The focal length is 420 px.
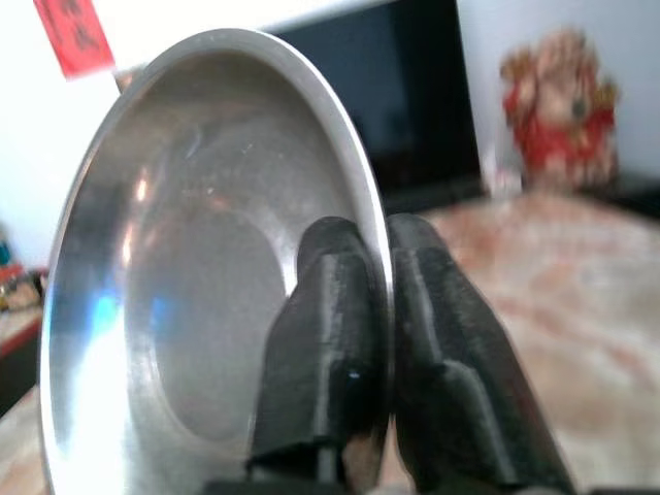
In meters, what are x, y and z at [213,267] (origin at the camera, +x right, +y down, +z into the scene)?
(-0.043, 0.010, 0.158)

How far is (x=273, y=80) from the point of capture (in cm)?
11.5

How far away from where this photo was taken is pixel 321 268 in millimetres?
70

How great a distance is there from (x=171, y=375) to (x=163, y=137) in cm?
10.0

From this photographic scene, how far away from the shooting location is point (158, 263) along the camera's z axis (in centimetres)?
18.8

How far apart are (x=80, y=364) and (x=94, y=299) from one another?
30 millimetres

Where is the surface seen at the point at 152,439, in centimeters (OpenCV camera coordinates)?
(-7.2, 8.1, 16.9)

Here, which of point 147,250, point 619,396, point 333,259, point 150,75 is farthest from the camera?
point 619,396

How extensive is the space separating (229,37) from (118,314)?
143 mm

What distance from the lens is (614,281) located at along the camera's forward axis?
1.467 ft

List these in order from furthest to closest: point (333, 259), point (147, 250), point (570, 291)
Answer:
point (570, 291)
point (147, 250)
point (333, 259)

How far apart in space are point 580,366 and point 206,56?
366 millimetres

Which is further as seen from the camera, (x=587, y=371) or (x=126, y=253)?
(x=587, y=371)

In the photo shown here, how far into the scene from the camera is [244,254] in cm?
14.6

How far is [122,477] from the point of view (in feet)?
0.537

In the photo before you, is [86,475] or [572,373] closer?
[86,475]

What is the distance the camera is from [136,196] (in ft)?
0.633

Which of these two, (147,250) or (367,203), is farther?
(147,250)

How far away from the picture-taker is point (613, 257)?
0.495 meters

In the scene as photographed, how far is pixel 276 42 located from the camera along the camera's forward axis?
10.5cm

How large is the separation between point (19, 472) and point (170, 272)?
0.447 m

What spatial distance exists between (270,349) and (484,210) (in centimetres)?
85.8

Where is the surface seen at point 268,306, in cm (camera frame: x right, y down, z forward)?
(-1.9, 2.1, 13.5)
